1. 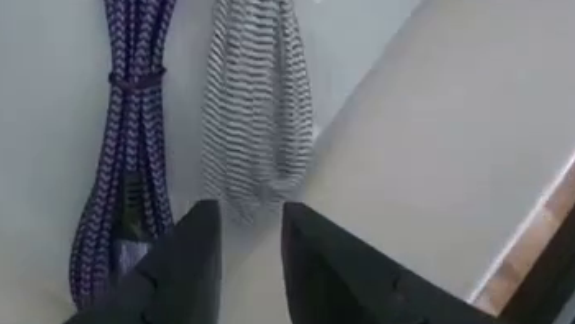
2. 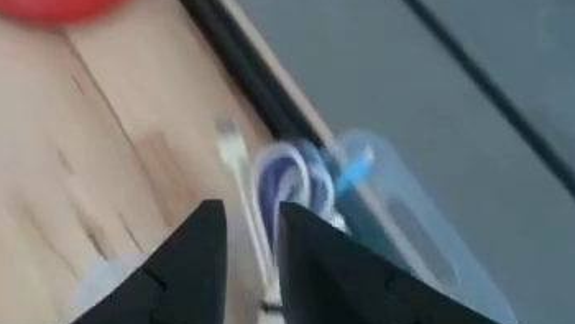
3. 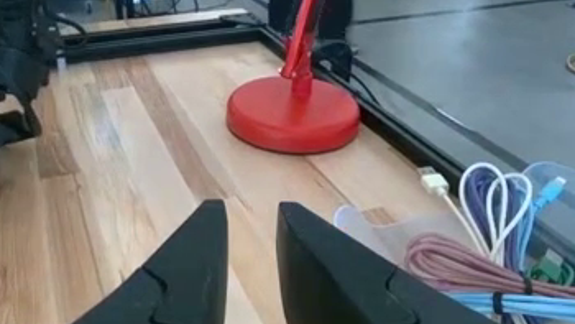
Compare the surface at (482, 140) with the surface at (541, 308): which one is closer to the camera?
The surface at (541, 308).
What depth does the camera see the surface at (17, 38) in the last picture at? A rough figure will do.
26 inches.
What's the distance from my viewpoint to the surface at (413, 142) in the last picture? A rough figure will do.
22 inches.
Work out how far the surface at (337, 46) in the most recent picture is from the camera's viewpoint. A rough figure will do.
29 inches.
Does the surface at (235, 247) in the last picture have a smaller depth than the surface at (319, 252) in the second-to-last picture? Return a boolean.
False
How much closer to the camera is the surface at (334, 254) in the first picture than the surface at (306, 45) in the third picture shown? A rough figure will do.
19 inches.
